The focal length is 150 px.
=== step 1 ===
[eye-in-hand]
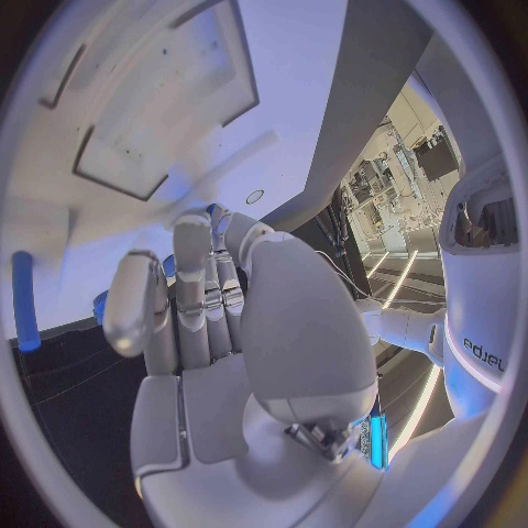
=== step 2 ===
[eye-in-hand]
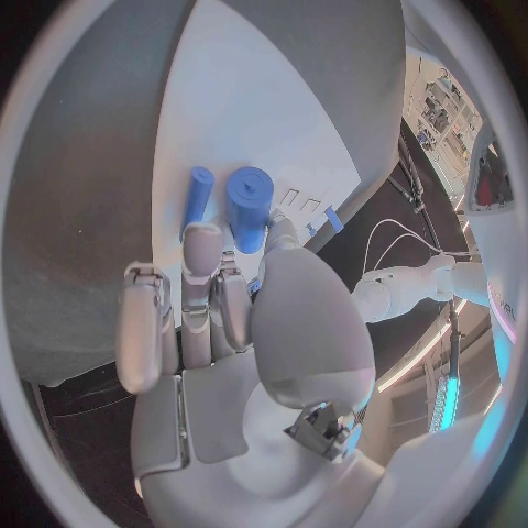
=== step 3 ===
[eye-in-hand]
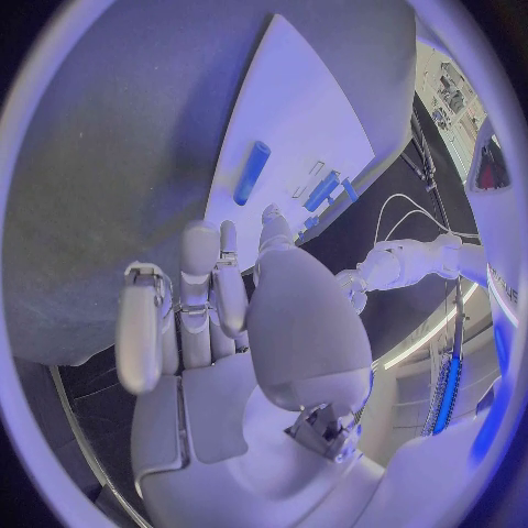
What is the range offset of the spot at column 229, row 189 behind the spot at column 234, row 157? Around 27 millimeters, I think.
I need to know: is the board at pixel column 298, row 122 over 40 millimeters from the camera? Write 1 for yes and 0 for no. 1
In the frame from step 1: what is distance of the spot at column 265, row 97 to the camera 63 millimeters from the camera.
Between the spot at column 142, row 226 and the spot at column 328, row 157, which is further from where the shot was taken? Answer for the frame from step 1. The spot at column 328, row 157, by depth.
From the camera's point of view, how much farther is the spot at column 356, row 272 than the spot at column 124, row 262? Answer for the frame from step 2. By about 594 millimeters.
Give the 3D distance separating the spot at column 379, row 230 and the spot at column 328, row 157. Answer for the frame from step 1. About 4132 millimeters.
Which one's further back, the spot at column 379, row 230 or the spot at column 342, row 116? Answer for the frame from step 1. The spot at column 379, row 230, by depth.
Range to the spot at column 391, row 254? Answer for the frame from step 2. Depth: 561 millimeters.
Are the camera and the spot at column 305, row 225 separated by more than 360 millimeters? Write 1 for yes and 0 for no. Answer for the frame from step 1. 1
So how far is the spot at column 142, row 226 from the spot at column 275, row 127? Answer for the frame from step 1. ~117 millimeters
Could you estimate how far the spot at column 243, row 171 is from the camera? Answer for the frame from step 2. About 97 millimeters.
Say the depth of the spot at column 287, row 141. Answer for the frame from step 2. About 100 millimeters.
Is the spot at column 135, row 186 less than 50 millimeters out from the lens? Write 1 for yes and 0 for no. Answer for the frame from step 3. 0
